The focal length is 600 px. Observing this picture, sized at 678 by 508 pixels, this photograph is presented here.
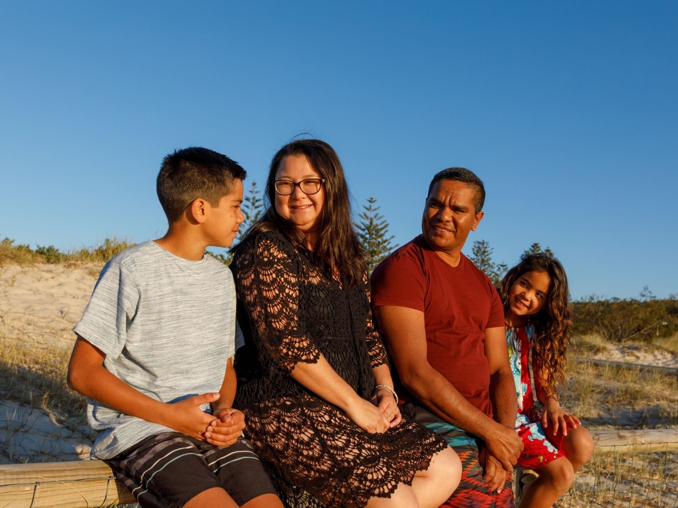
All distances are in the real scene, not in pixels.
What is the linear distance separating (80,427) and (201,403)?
281 centimetres

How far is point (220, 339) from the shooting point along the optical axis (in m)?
2.44

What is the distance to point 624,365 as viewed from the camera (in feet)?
30.8

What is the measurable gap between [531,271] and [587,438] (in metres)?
1.03

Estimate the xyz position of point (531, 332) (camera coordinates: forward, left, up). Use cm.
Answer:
(377, -122, -50)

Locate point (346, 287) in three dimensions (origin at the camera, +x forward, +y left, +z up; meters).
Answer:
(2.80, -0.04, -0.16)

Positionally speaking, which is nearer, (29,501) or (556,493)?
(29,501)

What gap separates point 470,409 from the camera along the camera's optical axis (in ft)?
9.33

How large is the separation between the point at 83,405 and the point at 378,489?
3.43 meters

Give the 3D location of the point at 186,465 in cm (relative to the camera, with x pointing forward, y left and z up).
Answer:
(196, 50, -69)

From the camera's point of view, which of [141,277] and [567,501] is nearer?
[141,277]

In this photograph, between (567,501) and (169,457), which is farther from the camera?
(567,501)

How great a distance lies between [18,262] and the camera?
9651mm

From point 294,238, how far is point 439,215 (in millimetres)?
955

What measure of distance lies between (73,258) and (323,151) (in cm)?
879

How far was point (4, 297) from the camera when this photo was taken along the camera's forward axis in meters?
8.15

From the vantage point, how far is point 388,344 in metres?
3.04

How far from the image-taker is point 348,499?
86.6 inches

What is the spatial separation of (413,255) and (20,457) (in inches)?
107

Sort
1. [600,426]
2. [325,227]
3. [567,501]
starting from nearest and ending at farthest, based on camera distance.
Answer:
1. [325,227]
2. [567,501]
3. [600,426]

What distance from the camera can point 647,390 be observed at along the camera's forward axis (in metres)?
8.08

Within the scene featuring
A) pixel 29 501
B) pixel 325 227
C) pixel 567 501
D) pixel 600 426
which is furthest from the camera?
pixel 600 426

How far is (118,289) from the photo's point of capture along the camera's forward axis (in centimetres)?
214
